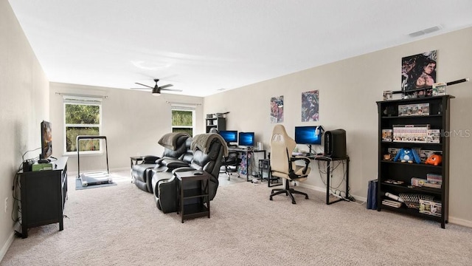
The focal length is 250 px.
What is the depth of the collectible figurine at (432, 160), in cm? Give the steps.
Edges: (425, 161), (442, 161)
True span ≈ 20.9 cm
Span in pixels = 442 - 425 = 17 px
Distance from the camera = focal length × true span / span in pixels = 250 × 20.9 / 17 = 307.4 cm
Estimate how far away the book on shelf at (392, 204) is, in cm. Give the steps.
Edges: (382, 201), (401, 205)
True span ≈ 27.6 cm
Span in pixels = √((401 - 382)² + (205 - 201)²) = 19 px
Distance from the camera = focal length × true span / span in pixels = 250 × 27.6 / 19 = 363.2 cm
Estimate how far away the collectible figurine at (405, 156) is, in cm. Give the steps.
Edges: (393, 158), (421, 160)
True span ≈ 37.7 cm
Span in pixels = √((421 - 393)² + (160 - 158)²) = 28 px
Distance from the camera = focal length × true span / span in pixels = 250 × 37.7 / 28 = 336.6 cm
